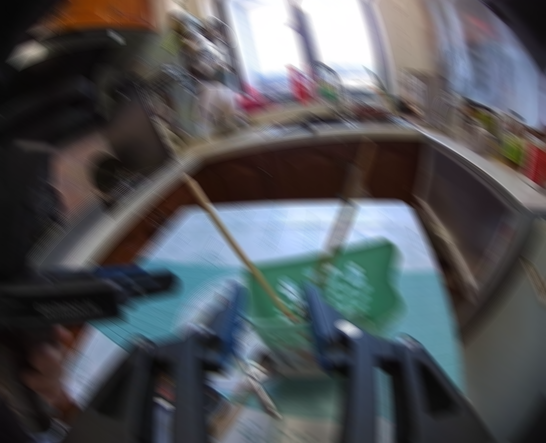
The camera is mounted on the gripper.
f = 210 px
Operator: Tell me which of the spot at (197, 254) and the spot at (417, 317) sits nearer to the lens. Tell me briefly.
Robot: the spot at (417, 317)
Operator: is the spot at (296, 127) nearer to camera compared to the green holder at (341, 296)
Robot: No
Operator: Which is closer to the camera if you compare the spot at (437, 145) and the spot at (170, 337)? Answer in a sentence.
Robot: The spot at (170, 337) is in front.
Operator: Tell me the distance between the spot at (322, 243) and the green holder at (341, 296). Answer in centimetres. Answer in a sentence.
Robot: I'd say 20.5 cm.
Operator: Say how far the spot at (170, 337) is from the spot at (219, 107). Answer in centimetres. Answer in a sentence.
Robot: My estimate is 130.1 cm.
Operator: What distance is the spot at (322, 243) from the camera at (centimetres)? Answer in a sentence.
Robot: It's 39.6 cm away.
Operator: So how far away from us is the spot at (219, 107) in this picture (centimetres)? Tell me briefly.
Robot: About 112.3 cm from the camera.
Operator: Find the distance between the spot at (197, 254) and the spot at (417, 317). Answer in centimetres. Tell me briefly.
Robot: Looks like 43.7 cm.
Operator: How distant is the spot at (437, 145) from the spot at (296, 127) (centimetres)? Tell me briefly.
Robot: About 66.0 cm, straight-line.
